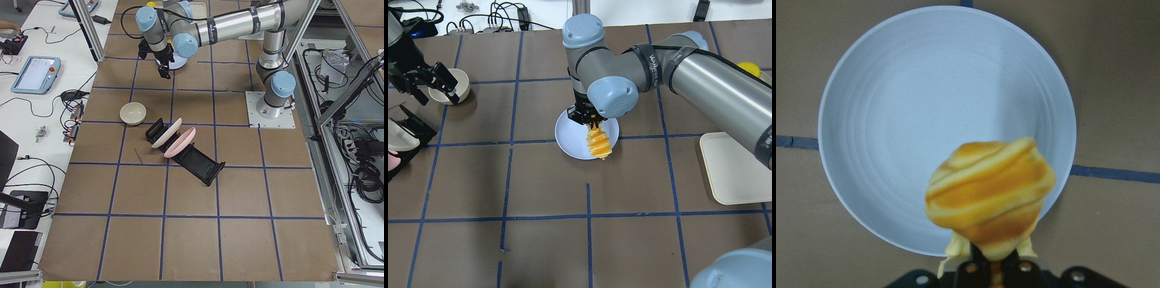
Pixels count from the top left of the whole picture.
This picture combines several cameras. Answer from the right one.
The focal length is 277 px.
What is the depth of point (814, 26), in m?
0.215
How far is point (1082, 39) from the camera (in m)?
0.228
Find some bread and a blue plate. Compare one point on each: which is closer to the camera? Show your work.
Bread: at (991, 198), depth ≈ 11.6 cm
Blue plate: at (927, 120), depth ≈ 23.3 cm
Depths: 11.6 < 23.3
Closer to the camera: bread
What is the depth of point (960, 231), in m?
0.119
